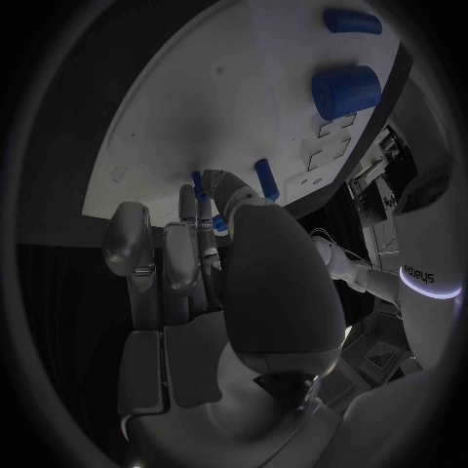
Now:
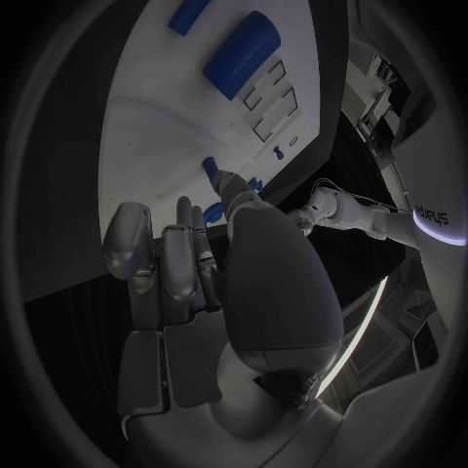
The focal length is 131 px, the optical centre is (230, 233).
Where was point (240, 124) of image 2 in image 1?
[298, 143]
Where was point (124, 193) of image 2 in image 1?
[161, 138]
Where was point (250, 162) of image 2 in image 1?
[280, 183]
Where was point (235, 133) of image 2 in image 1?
[290, 149]
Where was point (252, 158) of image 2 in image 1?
[284, 180]
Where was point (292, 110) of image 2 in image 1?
[338, 155]
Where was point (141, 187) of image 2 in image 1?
[187, 146]
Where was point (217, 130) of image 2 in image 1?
[282, 137]
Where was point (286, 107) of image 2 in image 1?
[336, 151]
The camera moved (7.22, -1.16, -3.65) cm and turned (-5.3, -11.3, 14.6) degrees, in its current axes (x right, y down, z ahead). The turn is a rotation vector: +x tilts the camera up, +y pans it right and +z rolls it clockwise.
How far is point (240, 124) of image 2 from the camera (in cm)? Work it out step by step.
Same point in image 1: (298, 143)
Lens distortion: too large to triangulate
Depth ≈ 15.2 cm
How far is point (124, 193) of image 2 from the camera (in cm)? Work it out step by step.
Same point in image 1: (161, 138)
Lens distortion: too large to triangulate
Depth ≈ 11.4 cm
